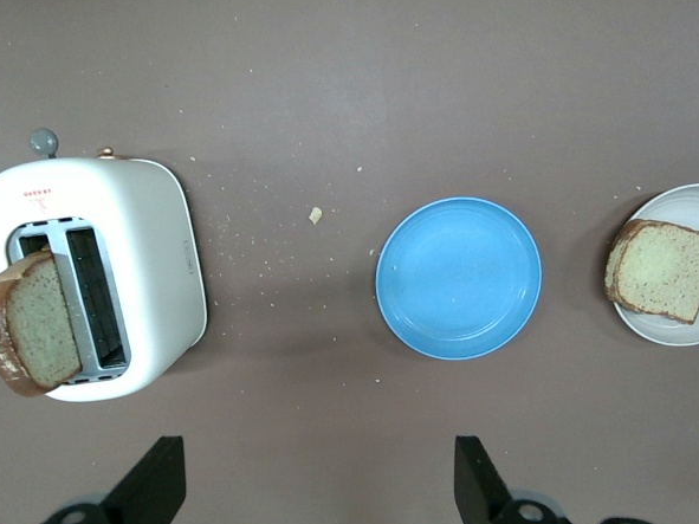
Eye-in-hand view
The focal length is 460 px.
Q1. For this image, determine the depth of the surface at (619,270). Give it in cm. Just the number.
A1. 52

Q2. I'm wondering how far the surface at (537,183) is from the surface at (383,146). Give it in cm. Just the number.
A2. 19

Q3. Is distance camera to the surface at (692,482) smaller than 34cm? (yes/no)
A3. no

